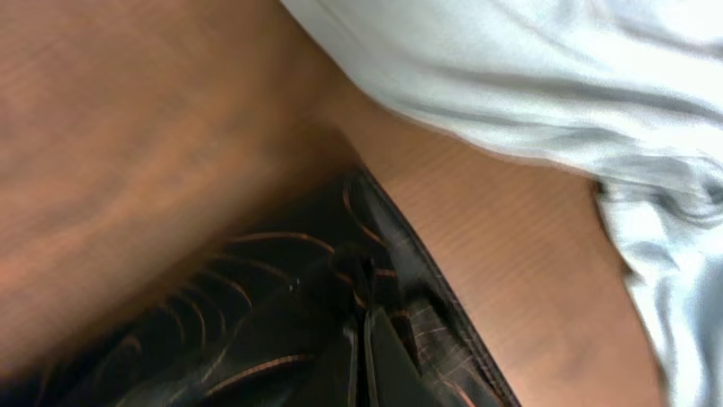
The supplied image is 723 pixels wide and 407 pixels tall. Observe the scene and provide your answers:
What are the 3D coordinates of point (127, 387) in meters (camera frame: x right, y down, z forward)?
(-0.113, 0.091, 0.178)

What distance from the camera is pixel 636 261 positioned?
0.598ft

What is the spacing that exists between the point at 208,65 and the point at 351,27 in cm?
6.8

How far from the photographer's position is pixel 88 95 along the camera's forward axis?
0.550 ft

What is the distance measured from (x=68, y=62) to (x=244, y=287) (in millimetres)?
131

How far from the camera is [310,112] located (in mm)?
172

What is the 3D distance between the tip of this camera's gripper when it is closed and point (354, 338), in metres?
0.022

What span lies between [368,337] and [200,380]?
143 mm

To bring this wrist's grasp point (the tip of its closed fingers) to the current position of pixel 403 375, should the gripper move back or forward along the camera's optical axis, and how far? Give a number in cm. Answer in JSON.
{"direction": "back", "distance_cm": 3.5}

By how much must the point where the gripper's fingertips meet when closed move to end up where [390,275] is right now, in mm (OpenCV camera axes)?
(16, 1, 84)

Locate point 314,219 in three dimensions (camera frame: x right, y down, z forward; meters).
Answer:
(-0.021, 0.009, 0.176)

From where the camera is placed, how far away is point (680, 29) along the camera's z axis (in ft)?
0.554

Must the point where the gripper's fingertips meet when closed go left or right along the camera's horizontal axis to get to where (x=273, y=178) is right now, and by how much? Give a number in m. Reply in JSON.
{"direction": "left", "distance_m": 0.040}

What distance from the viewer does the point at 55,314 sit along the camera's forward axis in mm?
177

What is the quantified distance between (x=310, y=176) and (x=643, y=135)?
0.159 m

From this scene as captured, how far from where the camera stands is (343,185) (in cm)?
17.5

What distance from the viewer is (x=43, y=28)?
16.4 cm

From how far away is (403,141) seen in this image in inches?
6.88

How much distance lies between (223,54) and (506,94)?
13.1 centimetres

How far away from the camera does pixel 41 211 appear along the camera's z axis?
17.2 centimetres

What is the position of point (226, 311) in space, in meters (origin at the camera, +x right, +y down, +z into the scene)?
(-0.064, 0.053, 0.177)

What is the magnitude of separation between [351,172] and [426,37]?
0.069 m
